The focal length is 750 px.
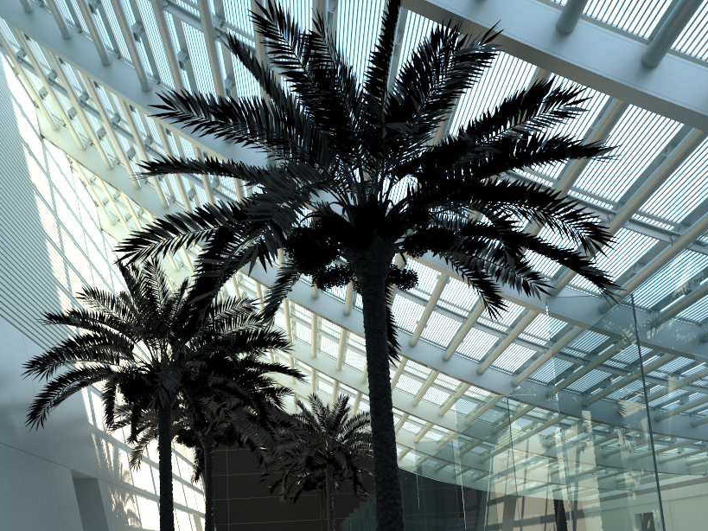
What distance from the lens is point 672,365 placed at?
13.0ft

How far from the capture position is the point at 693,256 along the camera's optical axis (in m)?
3.81

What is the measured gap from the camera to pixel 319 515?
33.0m

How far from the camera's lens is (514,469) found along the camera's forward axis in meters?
6.86

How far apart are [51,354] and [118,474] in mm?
7522

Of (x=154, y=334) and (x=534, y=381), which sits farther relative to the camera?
(x=154, y=334)

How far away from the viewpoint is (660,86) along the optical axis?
27.7 ft

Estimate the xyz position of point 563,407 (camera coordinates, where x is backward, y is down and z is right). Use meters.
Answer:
(-4.21, 0.80, 1.18)

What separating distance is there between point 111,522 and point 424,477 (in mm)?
9773

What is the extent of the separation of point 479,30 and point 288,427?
12932 mm

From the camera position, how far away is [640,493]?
4058 mm

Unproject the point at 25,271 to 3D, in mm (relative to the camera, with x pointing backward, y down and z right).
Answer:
(-15688, 112, -6826)

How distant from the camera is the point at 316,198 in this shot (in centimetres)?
1453

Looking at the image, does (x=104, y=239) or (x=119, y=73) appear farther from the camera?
(x=104, y=239)

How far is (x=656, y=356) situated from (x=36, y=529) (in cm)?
1067

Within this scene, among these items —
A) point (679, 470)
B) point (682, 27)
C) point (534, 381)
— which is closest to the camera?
point (679, 470)

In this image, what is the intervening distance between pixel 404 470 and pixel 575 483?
858 cm

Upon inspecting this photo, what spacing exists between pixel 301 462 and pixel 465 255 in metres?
16.0

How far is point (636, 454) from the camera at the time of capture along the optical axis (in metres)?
4.14

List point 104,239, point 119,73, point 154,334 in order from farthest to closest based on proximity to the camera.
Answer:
point 104,239 → point 119,73 → point 154,334

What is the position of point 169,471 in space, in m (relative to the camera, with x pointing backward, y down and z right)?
(-12.70, 3.56, -3.24)

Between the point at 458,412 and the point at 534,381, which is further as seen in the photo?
the point at 458,412

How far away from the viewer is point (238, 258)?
8.60m
